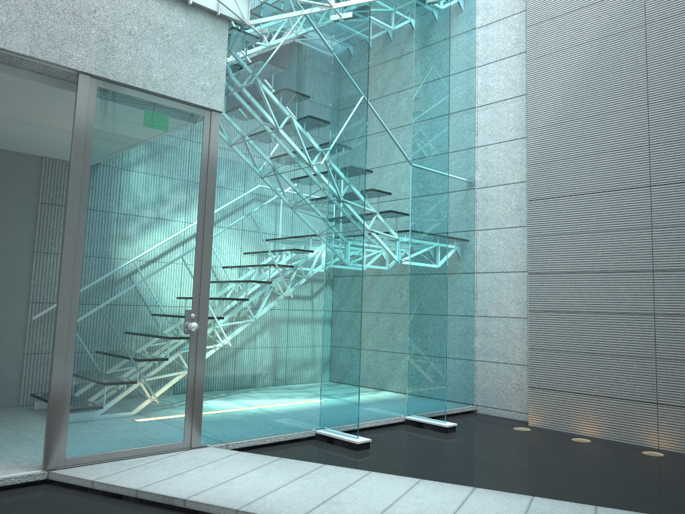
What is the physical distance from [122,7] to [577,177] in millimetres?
3535

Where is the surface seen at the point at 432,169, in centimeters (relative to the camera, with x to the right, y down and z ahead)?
(74, -55, 486)

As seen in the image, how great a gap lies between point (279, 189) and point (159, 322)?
3.99 ft

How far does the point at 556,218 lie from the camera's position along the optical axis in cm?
485

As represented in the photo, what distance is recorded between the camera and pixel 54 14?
3.07m

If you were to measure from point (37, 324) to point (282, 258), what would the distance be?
2.24 meters

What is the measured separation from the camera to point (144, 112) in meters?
3.41

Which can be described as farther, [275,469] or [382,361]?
[382,361]

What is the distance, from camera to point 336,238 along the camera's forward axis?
13.9 ft

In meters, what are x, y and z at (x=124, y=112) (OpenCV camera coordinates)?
(-1.22, -0.69, 3.32)

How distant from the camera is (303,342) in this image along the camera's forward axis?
409cm

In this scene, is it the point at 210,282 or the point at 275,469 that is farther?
the point at 210,282

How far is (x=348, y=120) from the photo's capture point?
4.27 m

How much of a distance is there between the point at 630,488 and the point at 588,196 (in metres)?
2.29

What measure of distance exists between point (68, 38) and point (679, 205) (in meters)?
4.05

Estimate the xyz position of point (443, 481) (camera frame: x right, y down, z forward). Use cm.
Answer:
(54, 131, 317)

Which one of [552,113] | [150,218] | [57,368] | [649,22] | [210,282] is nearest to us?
[57,368]

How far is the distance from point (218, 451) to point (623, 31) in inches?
166

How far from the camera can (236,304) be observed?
12.3 feet

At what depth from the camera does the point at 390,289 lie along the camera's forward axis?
475 centimetres

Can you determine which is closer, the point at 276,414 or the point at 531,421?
the point at 276,414

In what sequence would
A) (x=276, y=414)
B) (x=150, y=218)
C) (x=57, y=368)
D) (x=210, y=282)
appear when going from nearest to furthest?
(x=57, y=368) < (x=150, y=218) < (x=210, y=282) < (x=276, y=414)

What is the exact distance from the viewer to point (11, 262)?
15.3 ft
